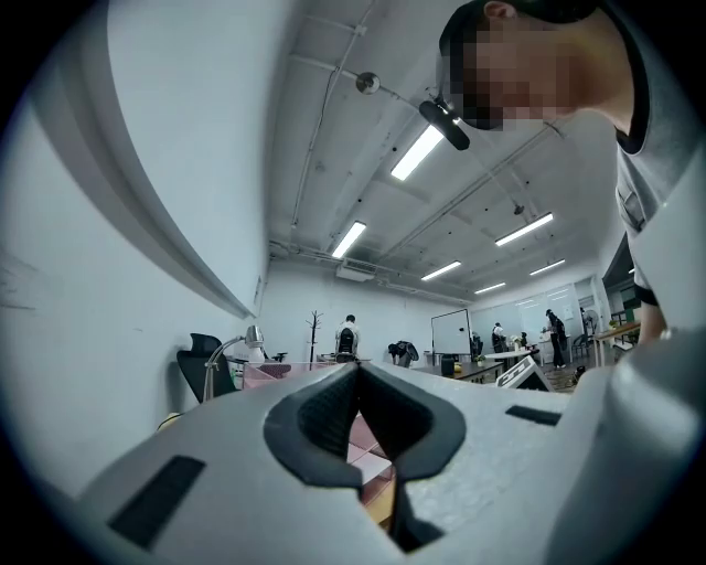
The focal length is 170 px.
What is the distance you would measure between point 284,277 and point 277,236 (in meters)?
1.207

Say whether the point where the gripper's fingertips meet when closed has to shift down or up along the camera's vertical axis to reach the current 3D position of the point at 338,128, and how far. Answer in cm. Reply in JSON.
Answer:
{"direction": "up", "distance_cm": 192.9}

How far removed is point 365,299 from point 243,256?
3.731 m

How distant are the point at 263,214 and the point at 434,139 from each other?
2.463m

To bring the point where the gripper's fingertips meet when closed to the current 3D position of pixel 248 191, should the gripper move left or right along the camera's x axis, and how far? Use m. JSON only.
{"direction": "left", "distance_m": 1.096}

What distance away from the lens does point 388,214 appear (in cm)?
319.1

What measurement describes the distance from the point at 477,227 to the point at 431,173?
226.2 centimetres

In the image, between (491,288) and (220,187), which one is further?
(491,288)

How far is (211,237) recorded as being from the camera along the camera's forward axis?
0.935 m

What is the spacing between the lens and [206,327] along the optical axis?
1305 mm

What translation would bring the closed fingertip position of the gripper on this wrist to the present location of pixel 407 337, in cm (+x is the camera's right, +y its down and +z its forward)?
(175.5, 181.7, 510.8)

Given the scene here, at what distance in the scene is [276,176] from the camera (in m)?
2.055

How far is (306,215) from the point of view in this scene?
307.9 cm

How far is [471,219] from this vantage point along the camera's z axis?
3.246 metres

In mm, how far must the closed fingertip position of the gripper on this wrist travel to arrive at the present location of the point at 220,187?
1368

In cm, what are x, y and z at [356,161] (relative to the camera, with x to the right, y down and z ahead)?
(3.5, -170.3, 207.5)

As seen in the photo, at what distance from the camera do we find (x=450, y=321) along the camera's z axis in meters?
3.397

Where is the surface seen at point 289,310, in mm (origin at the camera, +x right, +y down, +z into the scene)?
(-1651, 760, 4040)

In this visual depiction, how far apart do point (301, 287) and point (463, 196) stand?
4.185m

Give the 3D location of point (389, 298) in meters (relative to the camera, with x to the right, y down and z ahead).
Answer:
(1.167, 0.581, 5.367)

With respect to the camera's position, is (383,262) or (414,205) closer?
(414,205)

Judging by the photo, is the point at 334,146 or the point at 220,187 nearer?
the point at 220,187

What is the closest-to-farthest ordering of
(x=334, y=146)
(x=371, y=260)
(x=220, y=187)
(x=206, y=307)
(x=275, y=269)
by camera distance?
1. (x=220, y=187)
2. (x=206, y=307)
3. (x=334, y=146)
4. (x=275, y=269)
5. (x=371, y=260)

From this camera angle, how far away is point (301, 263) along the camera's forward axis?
14.833 feet

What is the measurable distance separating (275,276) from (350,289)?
213.6cm

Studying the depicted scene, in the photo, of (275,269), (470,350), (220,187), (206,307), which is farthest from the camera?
(275,269)

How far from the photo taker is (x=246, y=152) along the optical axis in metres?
1.043
